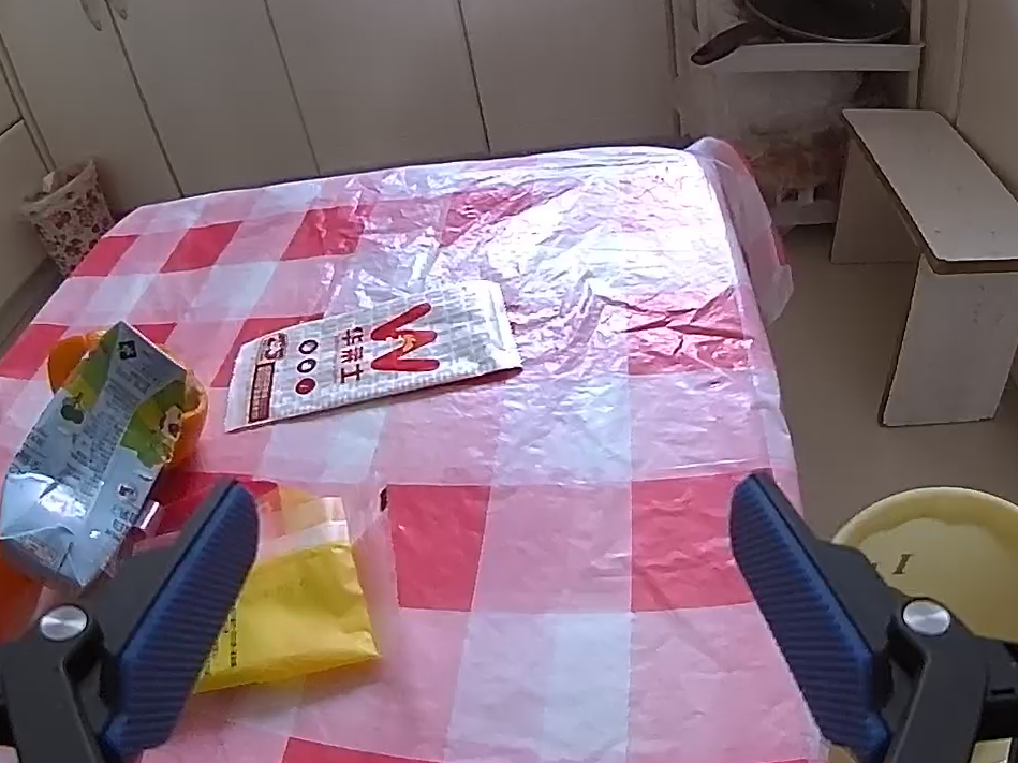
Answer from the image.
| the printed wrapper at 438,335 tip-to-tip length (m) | 0.148 |
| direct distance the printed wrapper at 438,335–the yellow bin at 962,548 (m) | 0.414 |
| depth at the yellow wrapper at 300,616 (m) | 0.214 |
